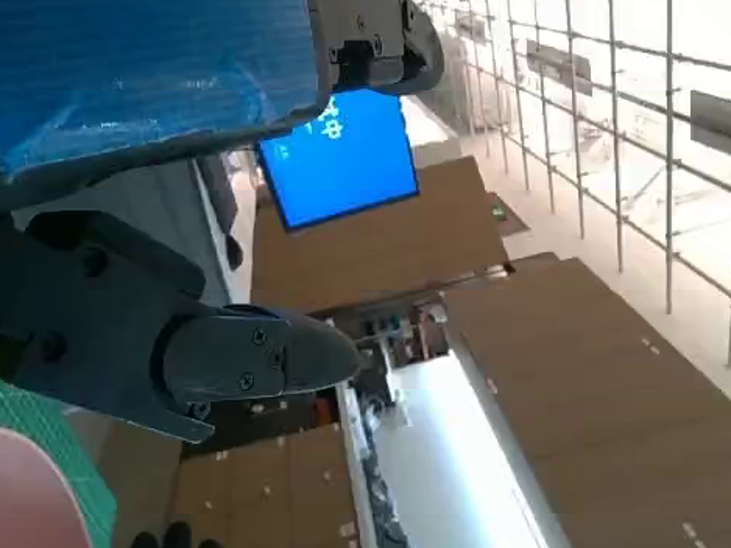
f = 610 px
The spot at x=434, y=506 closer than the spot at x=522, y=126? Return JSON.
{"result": true}

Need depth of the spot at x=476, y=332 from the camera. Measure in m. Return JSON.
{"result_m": 3.61}

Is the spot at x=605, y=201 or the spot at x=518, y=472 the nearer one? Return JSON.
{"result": "spot at x=518, y=472"}

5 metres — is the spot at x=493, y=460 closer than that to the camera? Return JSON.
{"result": true}

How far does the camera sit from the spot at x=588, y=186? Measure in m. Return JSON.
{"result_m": 4.64}

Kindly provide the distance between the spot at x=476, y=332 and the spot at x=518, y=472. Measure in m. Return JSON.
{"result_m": 1.00}

